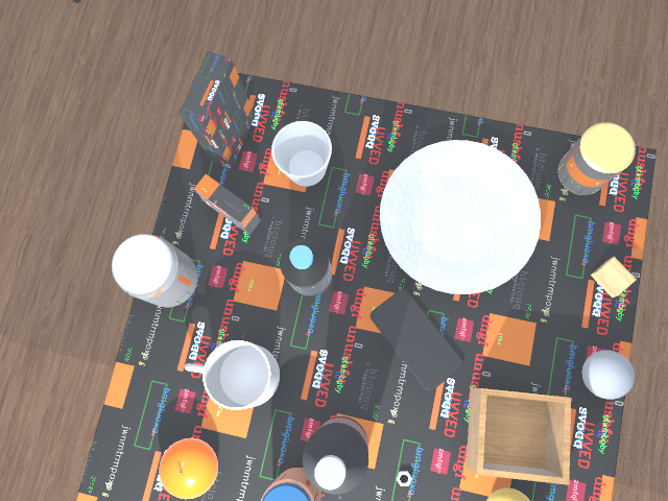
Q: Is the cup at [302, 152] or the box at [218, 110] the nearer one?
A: That's the box.
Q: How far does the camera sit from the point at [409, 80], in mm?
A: Its depth is about 1956 mm.
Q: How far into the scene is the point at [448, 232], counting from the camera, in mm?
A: 947 mm or so.
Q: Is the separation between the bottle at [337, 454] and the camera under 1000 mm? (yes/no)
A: Yes
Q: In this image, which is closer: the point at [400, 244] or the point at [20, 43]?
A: The closer one is the point at [400, 244].
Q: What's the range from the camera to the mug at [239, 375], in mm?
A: Looks like 918 mm.
